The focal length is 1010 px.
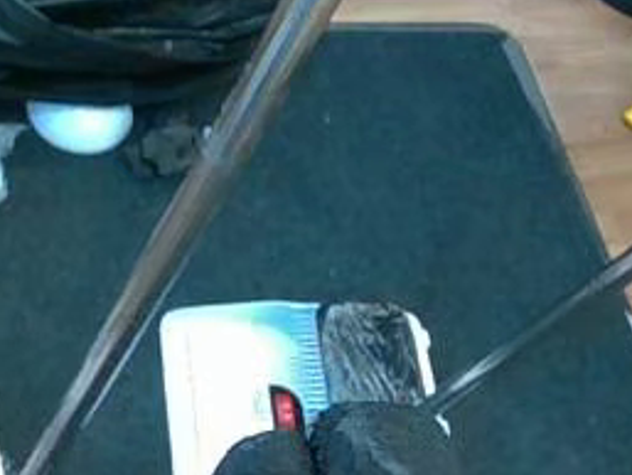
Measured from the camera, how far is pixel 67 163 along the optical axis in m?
0.90

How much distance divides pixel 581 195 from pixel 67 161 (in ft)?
1.84

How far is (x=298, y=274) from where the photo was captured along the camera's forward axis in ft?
3.06

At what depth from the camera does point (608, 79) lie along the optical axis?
124.1 cm

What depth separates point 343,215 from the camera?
3.230 ft

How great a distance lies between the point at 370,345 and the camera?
0.84 metres

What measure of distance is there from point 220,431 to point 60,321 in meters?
0.16

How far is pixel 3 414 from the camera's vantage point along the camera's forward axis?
76.5 centimetres

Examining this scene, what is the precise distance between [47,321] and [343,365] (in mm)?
249

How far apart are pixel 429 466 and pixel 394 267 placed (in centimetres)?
89.8

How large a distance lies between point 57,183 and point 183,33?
17.5cm

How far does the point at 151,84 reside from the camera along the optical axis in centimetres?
91.0

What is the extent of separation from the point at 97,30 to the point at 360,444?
785 millimetres

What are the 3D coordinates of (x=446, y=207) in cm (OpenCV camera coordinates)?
(13.3, -3.0, 103.8)

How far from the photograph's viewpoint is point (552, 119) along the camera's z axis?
1166mm

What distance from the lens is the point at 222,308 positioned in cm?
87.3

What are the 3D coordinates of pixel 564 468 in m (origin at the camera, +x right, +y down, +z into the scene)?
(0.233, 0.218, 0.943)

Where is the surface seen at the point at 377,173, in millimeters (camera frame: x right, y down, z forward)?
(61, -65, 1027)
